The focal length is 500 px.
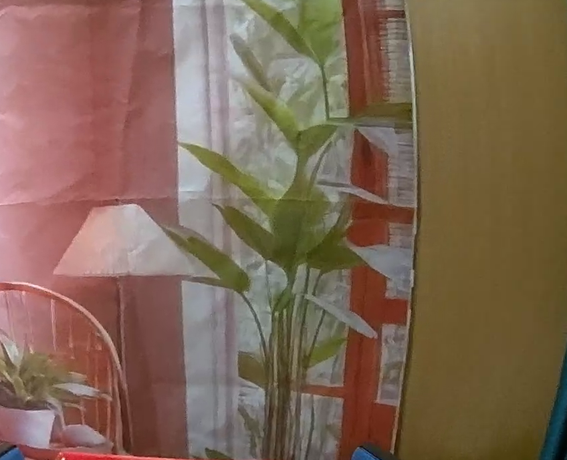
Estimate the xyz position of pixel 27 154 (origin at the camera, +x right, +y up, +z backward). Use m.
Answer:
(-0.442, 0.150, -0.800)

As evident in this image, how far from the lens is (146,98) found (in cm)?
80.4

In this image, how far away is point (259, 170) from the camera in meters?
0.83

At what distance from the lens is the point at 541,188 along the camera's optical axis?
0.82 metres

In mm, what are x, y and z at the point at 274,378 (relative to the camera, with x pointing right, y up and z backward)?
(-13, -264, -869)

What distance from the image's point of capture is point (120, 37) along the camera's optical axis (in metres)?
0.79

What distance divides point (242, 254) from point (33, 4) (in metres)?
0.60

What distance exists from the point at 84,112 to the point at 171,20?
0.22 m

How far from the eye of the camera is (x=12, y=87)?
78.4 centimetres

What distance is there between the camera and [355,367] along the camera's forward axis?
87.3 cm

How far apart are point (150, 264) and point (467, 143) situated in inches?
23.04

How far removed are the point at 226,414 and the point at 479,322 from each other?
498mm

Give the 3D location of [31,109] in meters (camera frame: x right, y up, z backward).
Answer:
(-0.430, 0.233, -0.792)

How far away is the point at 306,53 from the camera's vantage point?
811 mm

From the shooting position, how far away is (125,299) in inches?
33.06

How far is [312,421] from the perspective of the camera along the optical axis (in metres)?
0.88

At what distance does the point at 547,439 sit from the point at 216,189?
0.68 meters

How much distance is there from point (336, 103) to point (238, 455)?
66.7cm
